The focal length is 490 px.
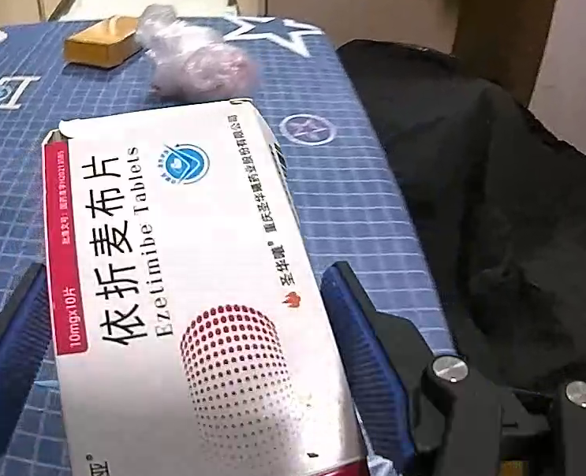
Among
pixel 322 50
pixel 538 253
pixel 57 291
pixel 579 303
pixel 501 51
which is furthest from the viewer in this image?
pixel 501 51

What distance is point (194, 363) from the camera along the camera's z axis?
9.5 centimetres

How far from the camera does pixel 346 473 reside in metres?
0.089

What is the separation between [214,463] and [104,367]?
0.030 m

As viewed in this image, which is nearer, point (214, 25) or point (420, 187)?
point (214, 25)

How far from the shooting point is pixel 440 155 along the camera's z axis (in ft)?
2.564

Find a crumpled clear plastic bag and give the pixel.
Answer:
(195,62)

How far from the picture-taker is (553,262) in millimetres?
746

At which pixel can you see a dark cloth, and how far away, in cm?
(526, 204), 82.7 cm

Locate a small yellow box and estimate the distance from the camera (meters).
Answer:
[100, 46], 0.386 meters

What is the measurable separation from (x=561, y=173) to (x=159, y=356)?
3.378 feet

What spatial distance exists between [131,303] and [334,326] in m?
0.045

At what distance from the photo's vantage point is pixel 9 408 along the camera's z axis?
75 mm

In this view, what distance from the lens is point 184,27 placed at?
1.128 feet

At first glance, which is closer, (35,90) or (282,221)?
(282,221)

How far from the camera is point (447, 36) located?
113.6 cm

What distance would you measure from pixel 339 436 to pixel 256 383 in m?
0.021

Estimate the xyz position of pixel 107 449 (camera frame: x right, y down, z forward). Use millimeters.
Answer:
(-34, 43, 83)

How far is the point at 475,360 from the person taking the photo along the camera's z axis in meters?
0.762

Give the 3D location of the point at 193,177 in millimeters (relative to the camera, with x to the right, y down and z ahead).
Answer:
(-24, -15, 115)
